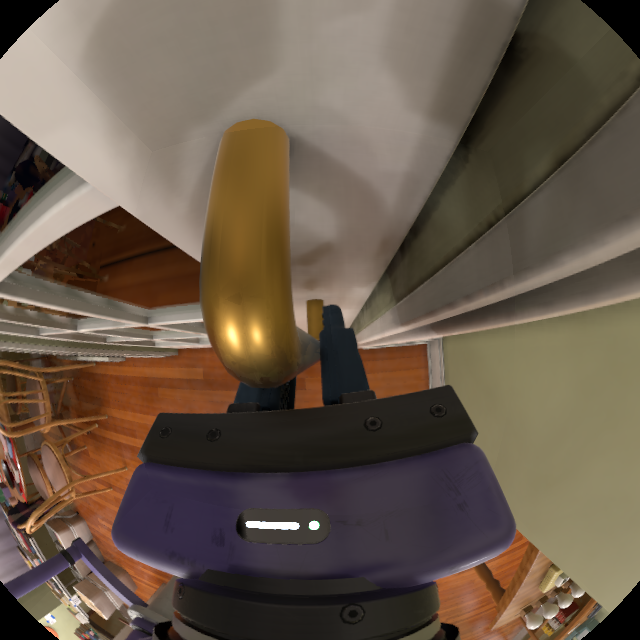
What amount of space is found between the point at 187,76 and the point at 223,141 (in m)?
0.017

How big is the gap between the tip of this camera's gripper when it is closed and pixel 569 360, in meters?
0.528

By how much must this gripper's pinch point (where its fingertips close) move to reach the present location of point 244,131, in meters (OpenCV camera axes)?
(-0.007, -0.042, -0.116)

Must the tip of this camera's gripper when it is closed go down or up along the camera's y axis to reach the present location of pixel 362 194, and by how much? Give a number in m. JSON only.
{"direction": "up", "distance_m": 0.043}

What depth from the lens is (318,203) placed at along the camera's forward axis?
0.239 feet

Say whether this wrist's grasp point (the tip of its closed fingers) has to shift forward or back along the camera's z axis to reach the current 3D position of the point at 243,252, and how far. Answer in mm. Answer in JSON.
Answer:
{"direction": "back", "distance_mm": 120}

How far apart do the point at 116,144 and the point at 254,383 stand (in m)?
0.062

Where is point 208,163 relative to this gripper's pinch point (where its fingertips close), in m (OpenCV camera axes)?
(-0.020, -0.044, -0.105)

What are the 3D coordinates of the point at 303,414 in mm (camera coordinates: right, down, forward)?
(-4, 26, 64)

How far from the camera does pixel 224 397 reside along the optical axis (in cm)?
112.8

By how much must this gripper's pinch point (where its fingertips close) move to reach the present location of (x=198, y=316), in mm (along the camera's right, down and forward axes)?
(-166, -10, 174)

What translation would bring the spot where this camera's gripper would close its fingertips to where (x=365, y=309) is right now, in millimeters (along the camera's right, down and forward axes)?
(60, -17, 132)

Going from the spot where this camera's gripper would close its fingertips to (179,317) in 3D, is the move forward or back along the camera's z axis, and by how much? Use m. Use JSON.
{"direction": "forward", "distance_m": 0.175}

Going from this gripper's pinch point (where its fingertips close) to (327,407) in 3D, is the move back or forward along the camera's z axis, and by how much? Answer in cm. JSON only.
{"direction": "back", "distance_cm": 8.8}

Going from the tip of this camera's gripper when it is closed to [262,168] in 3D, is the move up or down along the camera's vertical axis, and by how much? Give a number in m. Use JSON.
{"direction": "up", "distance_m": 0.031}

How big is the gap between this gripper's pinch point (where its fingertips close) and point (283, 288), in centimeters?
11.6

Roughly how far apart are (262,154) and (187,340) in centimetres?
91.4

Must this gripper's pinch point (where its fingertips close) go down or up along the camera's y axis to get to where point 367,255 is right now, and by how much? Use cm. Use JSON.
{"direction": "up", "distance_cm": 3.7}

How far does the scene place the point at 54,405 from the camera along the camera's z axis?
117.2 centimetres

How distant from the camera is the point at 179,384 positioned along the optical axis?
3.769 ft
